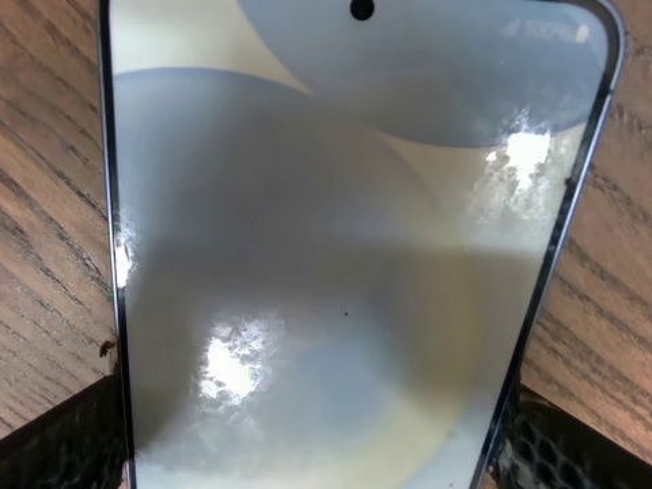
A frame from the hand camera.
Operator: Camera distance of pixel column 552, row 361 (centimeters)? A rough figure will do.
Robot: About 9 centimeters
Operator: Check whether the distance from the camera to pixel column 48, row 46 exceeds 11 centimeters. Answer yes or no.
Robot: No
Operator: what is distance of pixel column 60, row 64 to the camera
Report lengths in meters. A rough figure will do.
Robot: About 0.07 meters
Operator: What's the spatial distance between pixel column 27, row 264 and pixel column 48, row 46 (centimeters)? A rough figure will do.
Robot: About 4 centimeters
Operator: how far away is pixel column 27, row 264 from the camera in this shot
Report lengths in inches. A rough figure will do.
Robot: About 3 inches
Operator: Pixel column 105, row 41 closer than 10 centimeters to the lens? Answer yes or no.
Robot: Yes
